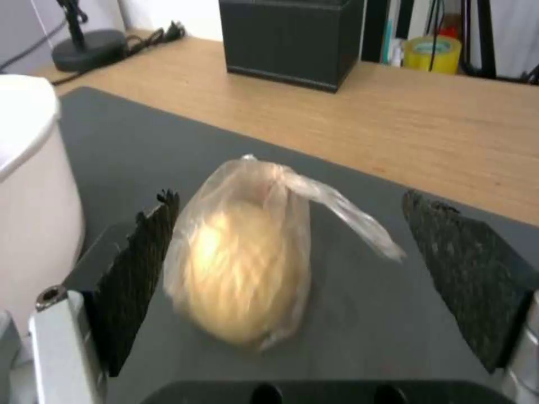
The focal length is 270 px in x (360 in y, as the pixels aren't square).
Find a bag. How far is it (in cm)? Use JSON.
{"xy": [236, 268], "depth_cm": 16.1}
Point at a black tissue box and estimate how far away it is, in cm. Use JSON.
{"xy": [302, 42], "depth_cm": 39.7}
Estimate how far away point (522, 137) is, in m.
0.290
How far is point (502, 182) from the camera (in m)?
0.250
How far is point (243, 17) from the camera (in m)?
0.425
